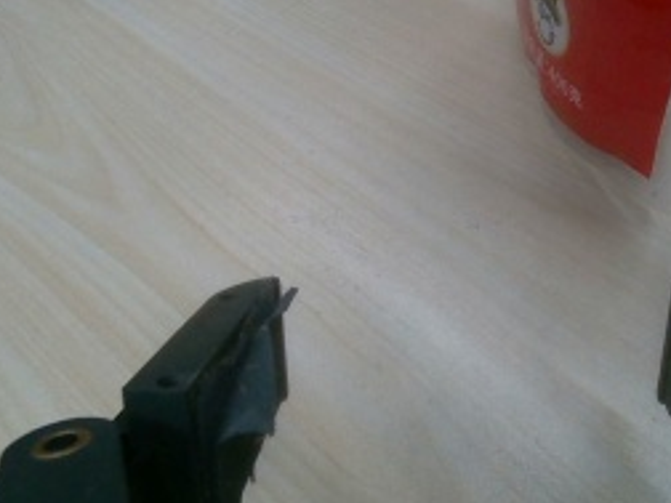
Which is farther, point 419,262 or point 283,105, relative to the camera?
point 283,105

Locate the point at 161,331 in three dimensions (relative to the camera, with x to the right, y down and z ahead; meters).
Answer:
(-0.042, 0.020, 0.149)

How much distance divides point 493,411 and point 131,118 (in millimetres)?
144

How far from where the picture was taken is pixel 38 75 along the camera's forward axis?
216 mm

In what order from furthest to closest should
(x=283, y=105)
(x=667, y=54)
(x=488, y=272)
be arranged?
1. (x=283, y=105)
2. (x=488, y=272)
3. (x=667, y=54)

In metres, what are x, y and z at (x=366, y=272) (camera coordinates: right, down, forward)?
(0.008, 0.005, 0.145)

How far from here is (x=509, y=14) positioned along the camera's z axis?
0.187 metres

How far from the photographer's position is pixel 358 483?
0.118 metres

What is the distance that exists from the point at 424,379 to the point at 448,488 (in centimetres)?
2.4

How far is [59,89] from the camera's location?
0.688ft

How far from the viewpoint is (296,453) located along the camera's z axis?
12.4 cm

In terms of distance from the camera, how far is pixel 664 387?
4.06 inches

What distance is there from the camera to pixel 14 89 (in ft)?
0.705

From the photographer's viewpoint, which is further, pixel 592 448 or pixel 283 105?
pixel 283 105

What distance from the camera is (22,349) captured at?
0.508 feet

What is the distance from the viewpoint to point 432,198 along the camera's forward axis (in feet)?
0.505

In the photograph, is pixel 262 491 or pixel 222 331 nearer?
pixel 222 331

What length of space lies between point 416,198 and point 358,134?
30mm

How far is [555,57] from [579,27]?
0.014 m

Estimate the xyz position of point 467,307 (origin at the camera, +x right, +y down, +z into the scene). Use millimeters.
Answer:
(31, 13, 134)

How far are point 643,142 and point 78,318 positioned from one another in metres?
0.145

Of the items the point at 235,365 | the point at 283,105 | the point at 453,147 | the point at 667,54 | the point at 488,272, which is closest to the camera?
the point at 235,365

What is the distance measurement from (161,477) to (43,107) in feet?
0.570
